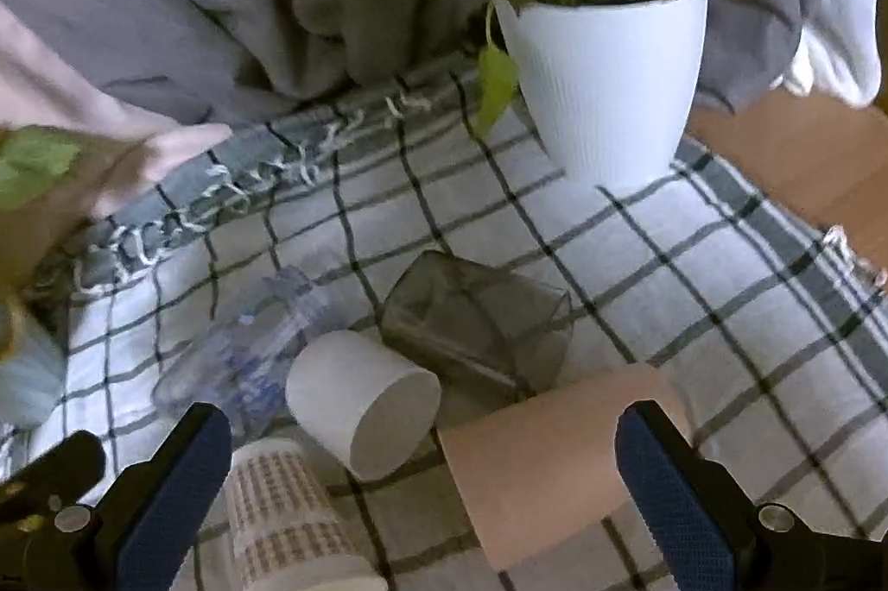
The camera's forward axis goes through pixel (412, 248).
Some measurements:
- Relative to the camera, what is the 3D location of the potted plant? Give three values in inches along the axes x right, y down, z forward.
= [4.1, -4.2, 10.9]
